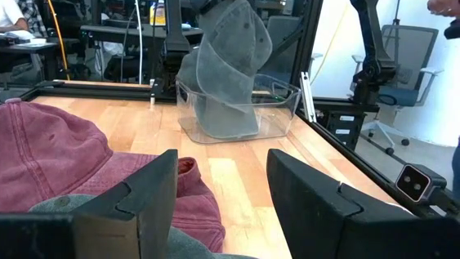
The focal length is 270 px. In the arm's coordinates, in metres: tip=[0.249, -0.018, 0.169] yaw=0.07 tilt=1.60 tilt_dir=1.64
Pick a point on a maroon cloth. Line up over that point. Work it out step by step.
Maroon cloth: at (29, 155)
Going straight down, the gripper lands: below the picture
Gap right in the picture ≈ -0.180 m
Gap up in the picture ≈ 0.142 m
Picture right, in the arm's axes = (cos(yaw), sin(yaw)) = (cos(0.07), sin(0.07)) = (0.998, 0.070)
Picture up, in the arm's axes = (-sin(yaw), cos(yaw)) = (-0.070, 0.998)
Move = gap right * picture right + gap up * picture up = -0.180 * (0.998, 0.070) + 0.142 * (-0.070, 0.998) = (-0.190, 0.129) m
Target = tip + move = (0.249, -0.018) + (-0.190, 0.129) = (0.059, 0.111) m
Distance to move = sqrt((-0.190)^2 + 0.129^2) = 0.230 m
Already lined up (within 0.02 m)? 0.230 >= 0.02, so no
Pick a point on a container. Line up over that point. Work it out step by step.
Container: at (216, 122)
Going straight down, the gripper lands: below the picture
Gap right in the picture ≈ 0.029 m
Gap up in the picture ≈ 0.401 m
Picture right, in the arm's axes = (cos(yaw), sin(yaw)) = (cos(0.07), sin(0.07)) = (0.998, 0.070)
Picture up, in the arm's axes = (-sin(yaw), cos(yaw)) = (-0.070, 0.998)
Move = gap right * picture right + gap up * picture up = 0.029 * (0.998, 0.070) + 0.401 * (-0.070, 0.998) = (0.001, 0.402) m
Target = tip + move = (0.249, -0.018) + (0.001, 0.402) = (0.250, 0.384) m
Distance to move = sqrt(0.001^2 + 0.402^2) = 0.402 m
Already lined up (within 0.02 m)? 0.402 >= 0.02, so no
